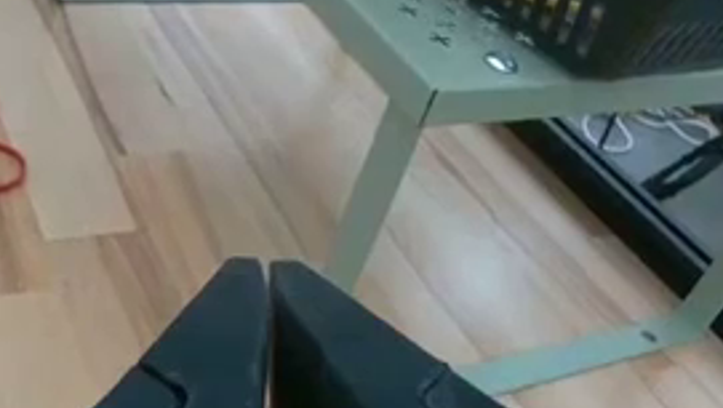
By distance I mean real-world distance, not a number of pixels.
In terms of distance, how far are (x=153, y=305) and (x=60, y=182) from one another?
0.08 meters

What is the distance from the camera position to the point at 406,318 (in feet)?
1.26

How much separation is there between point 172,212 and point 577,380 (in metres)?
0.19

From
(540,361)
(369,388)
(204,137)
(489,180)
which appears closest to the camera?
(369,388)

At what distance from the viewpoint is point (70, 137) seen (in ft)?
1.31

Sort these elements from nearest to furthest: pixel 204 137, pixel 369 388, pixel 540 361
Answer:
pixel 369 388 < pixel 540 361 < pixel 204 137

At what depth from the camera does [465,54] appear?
24.4 centimetres

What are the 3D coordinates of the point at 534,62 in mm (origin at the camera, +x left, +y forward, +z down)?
(-47, 253, -40)

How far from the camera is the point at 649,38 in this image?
9.85 inches

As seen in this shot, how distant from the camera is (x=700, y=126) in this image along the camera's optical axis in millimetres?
2691

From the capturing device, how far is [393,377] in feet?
0.25

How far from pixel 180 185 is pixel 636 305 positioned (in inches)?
8.88

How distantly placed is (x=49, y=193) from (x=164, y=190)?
5.4 cm

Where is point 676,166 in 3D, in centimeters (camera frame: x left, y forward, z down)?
(-74.5, 227.6, -9.7)

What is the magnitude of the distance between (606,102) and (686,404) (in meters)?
0.19

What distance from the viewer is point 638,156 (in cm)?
243.9

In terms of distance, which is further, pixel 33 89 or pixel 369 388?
pixel 33 89

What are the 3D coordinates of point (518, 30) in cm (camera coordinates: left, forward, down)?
(-4.4, 26.1, -5.1)

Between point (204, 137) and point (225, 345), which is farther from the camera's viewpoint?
point (204, 137)

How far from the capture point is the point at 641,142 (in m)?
2.50

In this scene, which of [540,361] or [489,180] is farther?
[489,180]

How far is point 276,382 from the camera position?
91 mm

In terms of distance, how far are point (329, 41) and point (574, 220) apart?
0.19 m
